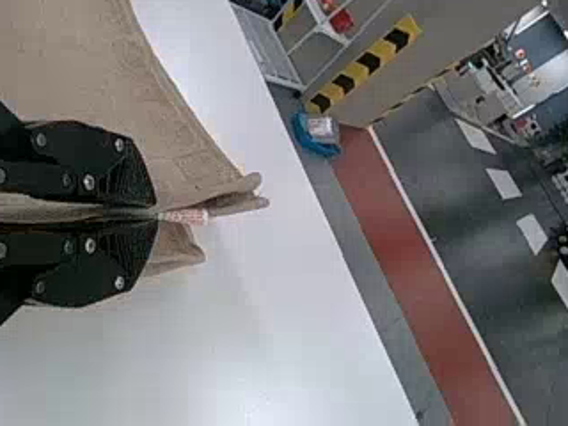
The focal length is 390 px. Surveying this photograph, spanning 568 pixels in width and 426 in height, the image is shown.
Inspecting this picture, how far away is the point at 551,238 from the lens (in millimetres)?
7523

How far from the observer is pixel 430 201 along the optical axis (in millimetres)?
3433

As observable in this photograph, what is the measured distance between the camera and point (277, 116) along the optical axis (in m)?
0.52

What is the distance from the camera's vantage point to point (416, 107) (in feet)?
15.60

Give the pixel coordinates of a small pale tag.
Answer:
[190,215]

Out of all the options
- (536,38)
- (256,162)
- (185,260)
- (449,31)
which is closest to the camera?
(185,260)

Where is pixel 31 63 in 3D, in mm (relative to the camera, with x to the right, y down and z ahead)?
(-186, -111, 282)

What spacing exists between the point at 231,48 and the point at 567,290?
24.554 ft

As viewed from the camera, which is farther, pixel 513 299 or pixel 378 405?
pixel 513 299

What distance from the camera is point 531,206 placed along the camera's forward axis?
7.76 meters

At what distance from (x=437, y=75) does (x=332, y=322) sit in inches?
104.96

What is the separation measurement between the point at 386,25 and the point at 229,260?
6.924ft

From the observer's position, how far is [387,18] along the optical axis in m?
2.05

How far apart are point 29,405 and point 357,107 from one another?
2637 mm

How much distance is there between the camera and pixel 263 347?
0.32 m

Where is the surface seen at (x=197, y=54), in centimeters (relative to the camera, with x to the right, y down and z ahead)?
(-10.2, -18.9, 45.7)

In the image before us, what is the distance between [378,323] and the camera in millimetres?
1931

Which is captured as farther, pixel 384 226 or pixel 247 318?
pixel 384 226
